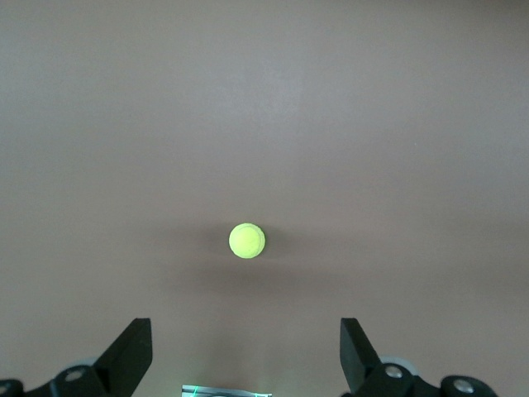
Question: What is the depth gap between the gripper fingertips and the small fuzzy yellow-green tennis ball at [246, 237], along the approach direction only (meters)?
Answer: 0.406

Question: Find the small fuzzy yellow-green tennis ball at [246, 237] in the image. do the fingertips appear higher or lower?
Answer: lower

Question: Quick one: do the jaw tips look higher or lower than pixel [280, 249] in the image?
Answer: lower

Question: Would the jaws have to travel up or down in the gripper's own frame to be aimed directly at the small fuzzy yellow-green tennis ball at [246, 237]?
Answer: down

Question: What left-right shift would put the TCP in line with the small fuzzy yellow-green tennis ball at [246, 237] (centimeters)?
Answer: left: 2.7

